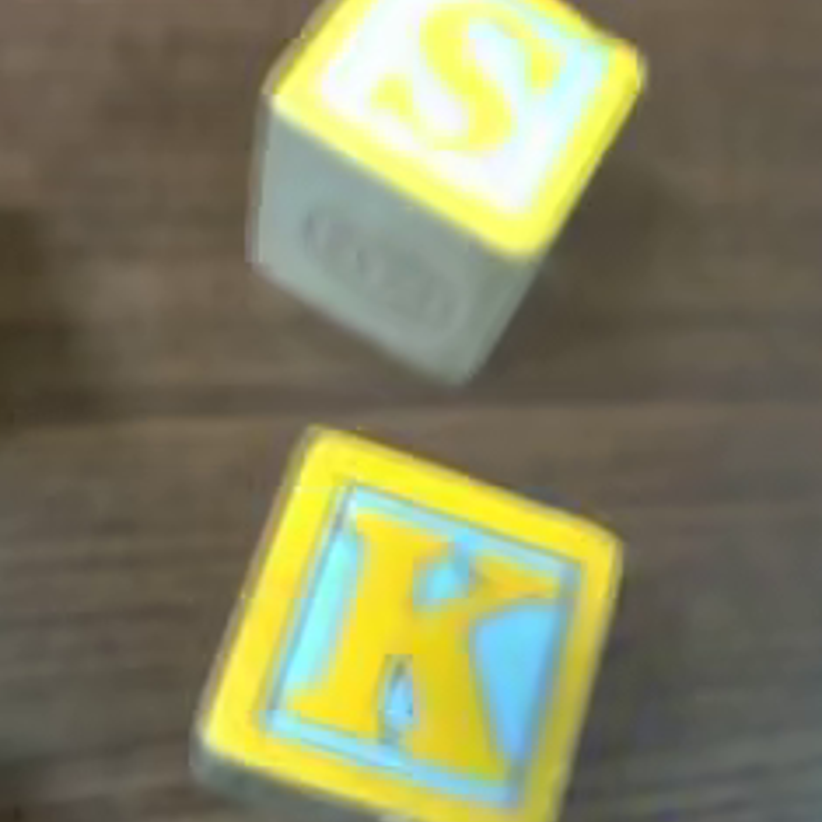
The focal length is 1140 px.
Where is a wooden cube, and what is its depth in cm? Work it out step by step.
Pixel: (449, 89)
Endpoints: (284, 61), (560, 226)
Apparent size = sqrt((560 - 284)^2 + (226 - 61)^2) = 322 px
Physical size: about 3.2 cm
Distance = focal length * physical size / apparent size = 1140 * 3.2 / 322 = 11.3 cm
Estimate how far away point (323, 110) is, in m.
0.111
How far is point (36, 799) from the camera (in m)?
0.117
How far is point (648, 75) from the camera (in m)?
0.162
